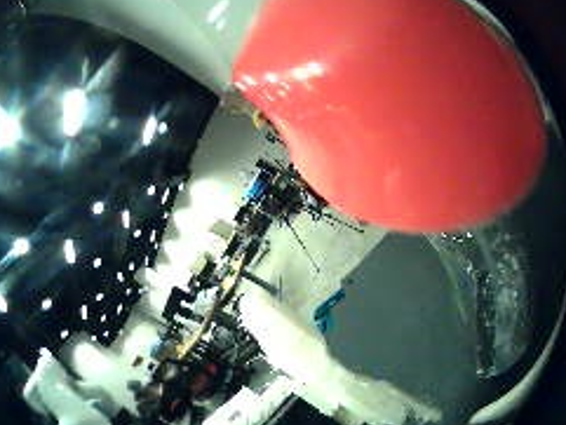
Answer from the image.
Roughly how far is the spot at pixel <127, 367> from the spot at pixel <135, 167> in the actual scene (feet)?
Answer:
23.0 feet
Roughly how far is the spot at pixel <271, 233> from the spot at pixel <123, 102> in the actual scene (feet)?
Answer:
15.7 feet
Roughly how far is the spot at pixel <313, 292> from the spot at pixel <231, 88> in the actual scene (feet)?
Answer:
8.0 feet
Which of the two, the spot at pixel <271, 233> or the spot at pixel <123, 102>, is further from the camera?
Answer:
the spot at pixel <271, 233>
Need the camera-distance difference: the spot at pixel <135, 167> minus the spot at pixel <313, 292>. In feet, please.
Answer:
5.9 feet
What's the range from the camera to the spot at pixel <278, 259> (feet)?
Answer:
10.7 feet
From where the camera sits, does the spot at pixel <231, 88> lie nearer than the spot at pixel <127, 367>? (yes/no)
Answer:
yes
